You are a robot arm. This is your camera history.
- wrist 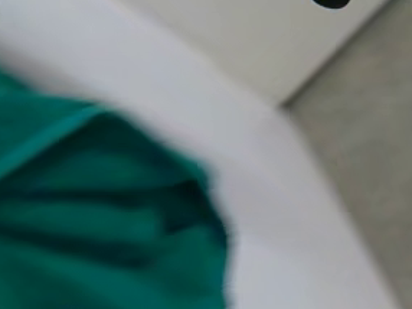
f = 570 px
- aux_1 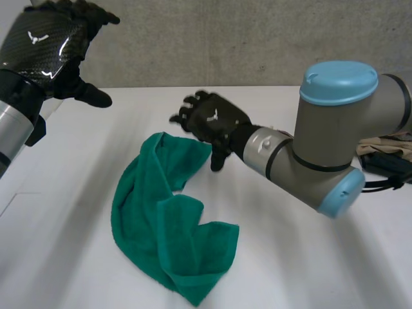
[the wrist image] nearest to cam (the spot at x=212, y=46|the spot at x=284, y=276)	spot at x=284, y=276
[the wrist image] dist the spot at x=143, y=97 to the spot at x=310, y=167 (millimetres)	301
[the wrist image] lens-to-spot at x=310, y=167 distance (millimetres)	803
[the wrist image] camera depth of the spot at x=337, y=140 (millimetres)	818
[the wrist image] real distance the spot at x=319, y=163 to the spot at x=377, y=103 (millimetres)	121
